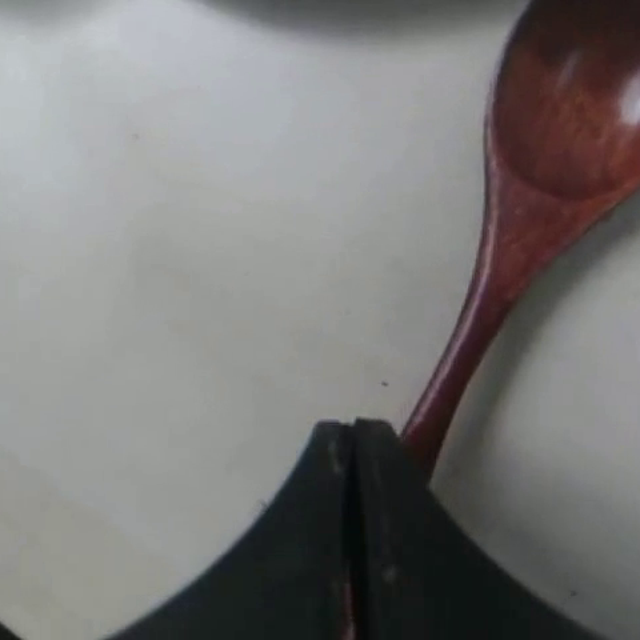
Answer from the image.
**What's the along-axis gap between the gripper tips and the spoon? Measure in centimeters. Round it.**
3 centimetres

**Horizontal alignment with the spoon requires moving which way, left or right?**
right

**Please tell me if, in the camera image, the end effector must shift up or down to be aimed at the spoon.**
up

